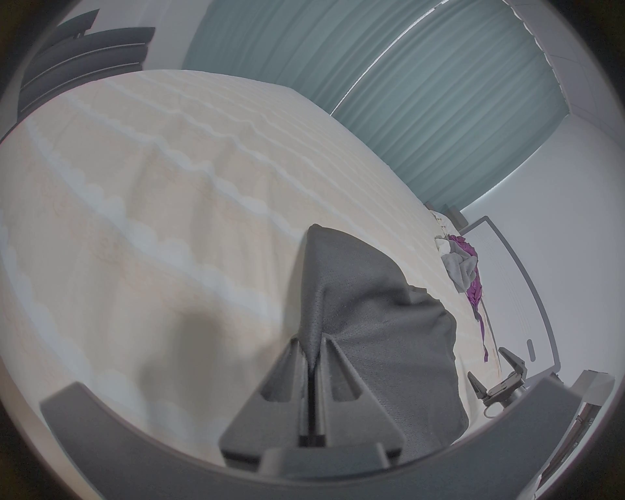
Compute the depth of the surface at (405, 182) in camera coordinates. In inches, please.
59.1 in

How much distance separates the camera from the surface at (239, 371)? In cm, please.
7.4 cm

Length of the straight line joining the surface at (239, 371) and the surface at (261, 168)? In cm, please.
18.8 cm

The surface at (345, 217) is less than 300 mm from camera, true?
yes

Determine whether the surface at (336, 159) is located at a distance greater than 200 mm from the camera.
yes

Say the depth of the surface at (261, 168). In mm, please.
176 mm

